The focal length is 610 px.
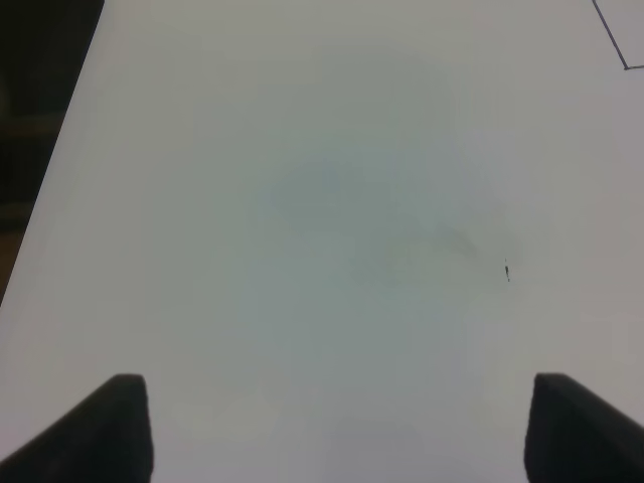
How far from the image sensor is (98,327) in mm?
400

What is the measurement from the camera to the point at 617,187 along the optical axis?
0.423 metres

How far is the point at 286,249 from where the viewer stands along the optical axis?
1.378 feet

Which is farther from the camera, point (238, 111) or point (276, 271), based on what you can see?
point (238, 111)

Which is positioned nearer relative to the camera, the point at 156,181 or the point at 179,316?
the point at 179,316

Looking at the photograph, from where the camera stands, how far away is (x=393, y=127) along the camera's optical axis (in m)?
0.473

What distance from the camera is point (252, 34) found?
0.547 m

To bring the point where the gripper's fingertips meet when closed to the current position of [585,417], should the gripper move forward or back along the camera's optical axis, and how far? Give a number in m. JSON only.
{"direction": "back", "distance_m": 0.019}

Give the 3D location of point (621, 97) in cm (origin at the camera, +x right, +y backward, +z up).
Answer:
(22.3, -46.8, 11.3)

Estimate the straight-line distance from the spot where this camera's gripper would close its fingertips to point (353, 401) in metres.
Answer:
0.243

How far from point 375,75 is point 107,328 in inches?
11.29

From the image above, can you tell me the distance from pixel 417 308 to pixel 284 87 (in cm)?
22.9

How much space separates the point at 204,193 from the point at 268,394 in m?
0.165

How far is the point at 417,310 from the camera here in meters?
0.386

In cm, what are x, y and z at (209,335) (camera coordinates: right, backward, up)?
(-7.5, -39.0, -5.8)

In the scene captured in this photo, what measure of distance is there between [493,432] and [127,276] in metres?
0.256

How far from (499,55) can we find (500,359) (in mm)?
266

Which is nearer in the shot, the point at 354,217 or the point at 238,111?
the point at 354,217

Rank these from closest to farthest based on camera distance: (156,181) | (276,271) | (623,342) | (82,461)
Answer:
(82,461)
(623,342)
(276,271)
(156,181)

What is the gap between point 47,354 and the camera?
39.3 cm

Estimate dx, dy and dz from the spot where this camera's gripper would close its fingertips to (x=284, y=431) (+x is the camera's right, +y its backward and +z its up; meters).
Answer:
(-0.028, -0.229, -0.077)

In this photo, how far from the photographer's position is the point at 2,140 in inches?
30.60

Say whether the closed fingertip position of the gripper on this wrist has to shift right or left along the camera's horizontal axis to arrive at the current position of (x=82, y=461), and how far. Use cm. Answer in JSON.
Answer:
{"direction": "left", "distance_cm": 4.2}

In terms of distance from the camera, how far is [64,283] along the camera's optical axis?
42.1 cm

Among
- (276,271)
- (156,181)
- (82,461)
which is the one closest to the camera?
(82,461)

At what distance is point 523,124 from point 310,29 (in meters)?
0.208

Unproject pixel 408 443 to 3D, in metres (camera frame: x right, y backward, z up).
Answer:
(0.045, -0.343, -0.111)
